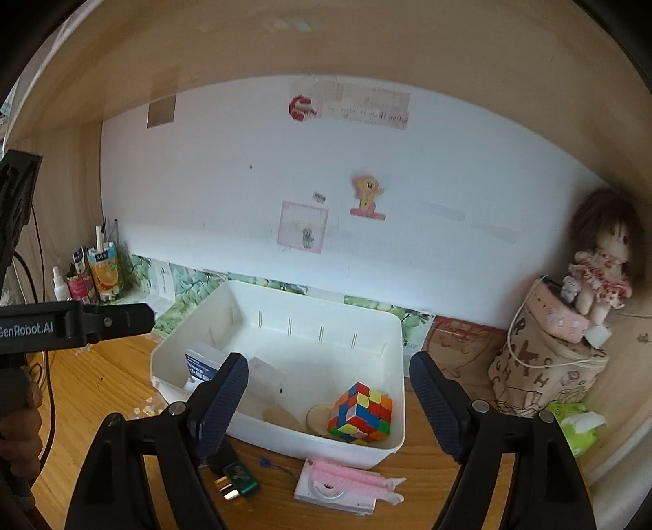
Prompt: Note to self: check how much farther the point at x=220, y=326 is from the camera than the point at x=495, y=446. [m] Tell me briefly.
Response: About 0.372 m.

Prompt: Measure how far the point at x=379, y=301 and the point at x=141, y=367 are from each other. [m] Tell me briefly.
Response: 0.425 m

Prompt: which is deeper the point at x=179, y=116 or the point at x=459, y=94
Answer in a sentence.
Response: The point at x=179, y=116 is the farther one.

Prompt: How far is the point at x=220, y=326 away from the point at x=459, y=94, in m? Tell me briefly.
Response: Around 0.541 m.

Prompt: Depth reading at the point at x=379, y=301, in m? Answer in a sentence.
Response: The point at x=379, y=301 sits about 0.406 m away.

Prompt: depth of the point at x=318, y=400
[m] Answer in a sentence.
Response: I'd estimate 0.346 m.

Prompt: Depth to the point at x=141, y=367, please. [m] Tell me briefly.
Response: Looks like 0.324 m.

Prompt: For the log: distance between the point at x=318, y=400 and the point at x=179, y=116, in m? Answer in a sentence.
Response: I get 0.535 m.

